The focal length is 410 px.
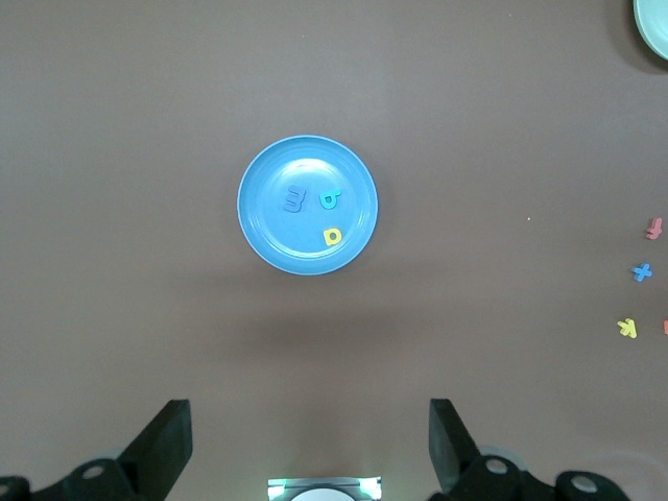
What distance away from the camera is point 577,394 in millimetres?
676

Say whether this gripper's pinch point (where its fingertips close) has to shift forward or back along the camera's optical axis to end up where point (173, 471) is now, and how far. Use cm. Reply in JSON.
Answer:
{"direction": "back", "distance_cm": 2.9}

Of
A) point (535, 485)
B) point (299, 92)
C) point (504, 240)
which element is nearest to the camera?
point (535, 485)

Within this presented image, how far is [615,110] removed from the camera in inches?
23.06

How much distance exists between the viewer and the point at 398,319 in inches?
25.08

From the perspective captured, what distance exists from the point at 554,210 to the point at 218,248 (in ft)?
1.677

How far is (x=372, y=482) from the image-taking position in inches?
27.37

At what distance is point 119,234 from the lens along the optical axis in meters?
0.594

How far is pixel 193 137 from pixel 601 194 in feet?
2.006

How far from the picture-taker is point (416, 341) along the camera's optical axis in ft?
2.117

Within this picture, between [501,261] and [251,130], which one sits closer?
[251,130]

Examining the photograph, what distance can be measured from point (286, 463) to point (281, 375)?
0.165 metres

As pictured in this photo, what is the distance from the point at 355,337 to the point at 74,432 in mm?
485

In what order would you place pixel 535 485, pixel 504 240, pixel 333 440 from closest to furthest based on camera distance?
pixel 535 485 < pixel 504 240 < pixel 333 440

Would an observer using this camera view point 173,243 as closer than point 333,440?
Yes

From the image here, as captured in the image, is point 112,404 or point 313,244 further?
point 112,404

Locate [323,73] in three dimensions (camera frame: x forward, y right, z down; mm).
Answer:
(561, -20, -253)

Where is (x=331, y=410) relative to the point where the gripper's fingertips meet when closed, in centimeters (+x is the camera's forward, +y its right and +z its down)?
(50.0, 0.1, 19.4)

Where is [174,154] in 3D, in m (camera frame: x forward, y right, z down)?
(0.575, -0.232, -0.143)

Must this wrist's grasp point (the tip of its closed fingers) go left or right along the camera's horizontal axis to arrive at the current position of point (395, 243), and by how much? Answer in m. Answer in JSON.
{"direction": "right", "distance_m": 0.098}

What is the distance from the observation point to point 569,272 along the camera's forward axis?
63.2 cm

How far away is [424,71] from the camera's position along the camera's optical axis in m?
0.565

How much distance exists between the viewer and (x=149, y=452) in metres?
0.117

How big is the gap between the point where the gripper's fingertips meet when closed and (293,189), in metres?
0.449

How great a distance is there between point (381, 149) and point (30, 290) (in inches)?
22.29

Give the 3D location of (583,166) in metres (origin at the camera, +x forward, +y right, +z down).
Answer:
(0.600, 0.369, -0.133)

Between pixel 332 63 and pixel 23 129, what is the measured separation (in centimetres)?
44.1
